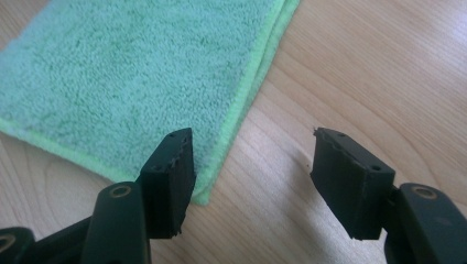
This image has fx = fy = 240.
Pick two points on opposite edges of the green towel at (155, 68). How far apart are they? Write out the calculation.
True size ≈ 13.2 cm
Edge pixels: (37, 16), (247, 109)
Size in the image = √((247 − 37)² + (109 − 16)²) = 230 px
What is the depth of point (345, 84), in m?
0.133
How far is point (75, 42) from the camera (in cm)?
12.5
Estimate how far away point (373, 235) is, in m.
0.069
